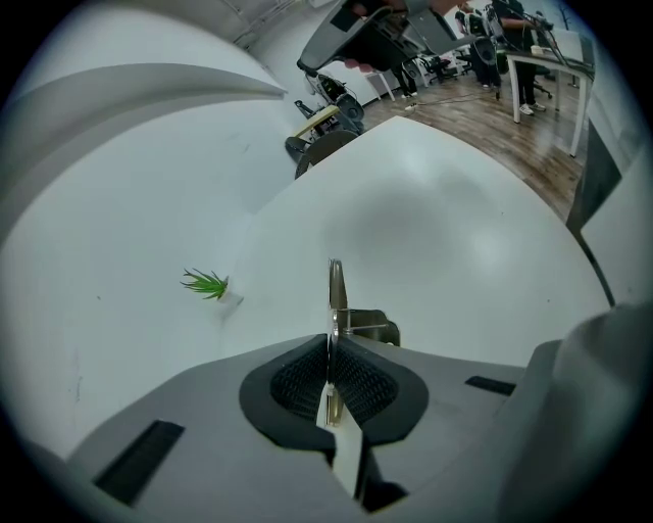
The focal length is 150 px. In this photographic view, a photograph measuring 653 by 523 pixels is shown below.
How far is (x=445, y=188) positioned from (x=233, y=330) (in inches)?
17.83

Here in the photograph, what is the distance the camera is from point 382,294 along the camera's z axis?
0.520ft

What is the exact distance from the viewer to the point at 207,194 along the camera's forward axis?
403 mm

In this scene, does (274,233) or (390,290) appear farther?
(274,233)

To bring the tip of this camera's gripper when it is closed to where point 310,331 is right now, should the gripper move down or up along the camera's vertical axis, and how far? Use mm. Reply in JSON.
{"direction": "down", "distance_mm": 38}

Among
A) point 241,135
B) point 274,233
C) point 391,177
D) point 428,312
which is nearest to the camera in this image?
point 428,312

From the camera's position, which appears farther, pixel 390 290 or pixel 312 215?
pixel 312 215

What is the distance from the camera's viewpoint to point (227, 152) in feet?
1.728

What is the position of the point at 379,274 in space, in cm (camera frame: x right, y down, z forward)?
(6.0, 1.6, 17.1)

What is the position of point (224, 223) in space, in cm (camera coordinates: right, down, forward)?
(-32.8, -12.1, 44.0)

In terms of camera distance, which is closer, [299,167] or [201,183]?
[201,183]

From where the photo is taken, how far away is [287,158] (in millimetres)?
1096

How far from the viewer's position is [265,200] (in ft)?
2.223

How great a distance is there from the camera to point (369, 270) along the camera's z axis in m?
0.180

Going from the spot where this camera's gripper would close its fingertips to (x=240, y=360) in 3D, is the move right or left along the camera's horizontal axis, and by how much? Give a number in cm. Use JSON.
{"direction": "left", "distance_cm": 5.1}

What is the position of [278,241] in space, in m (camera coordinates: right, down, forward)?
(-0.110, -0.043, 0.341)

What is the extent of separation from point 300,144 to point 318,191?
4.143 feet

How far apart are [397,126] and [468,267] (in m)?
0.373

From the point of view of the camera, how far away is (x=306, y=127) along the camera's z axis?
1.248 metres

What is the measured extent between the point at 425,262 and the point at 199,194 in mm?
582

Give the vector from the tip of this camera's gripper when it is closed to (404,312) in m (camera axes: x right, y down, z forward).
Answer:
(0.068, -0.003, 0.028)

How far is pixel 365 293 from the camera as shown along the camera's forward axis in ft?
0.558

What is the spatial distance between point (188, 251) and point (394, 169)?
0.484 metres

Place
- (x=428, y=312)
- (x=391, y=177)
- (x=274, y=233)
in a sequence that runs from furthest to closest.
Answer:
(x=274, y=233), (x=391, y=177), (x=428, y=312)

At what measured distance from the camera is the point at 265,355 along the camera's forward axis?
0.070m

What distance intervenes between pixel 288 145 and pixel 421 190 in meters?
1.492

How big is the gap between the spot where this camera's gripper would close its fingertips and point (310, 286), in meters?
0.119
